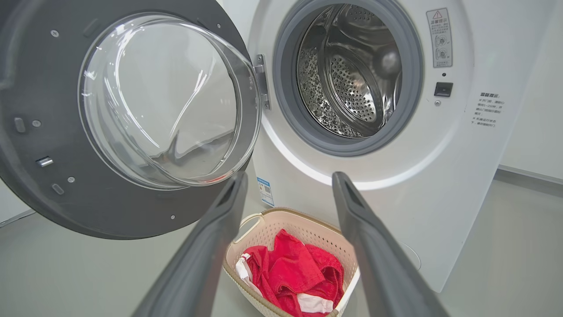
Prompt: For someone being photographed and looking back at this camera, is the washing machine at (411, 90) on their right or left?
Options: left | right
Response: left

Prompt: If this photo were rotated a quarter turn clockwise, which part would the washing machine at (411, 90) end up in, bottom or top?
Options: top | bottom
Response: bottom

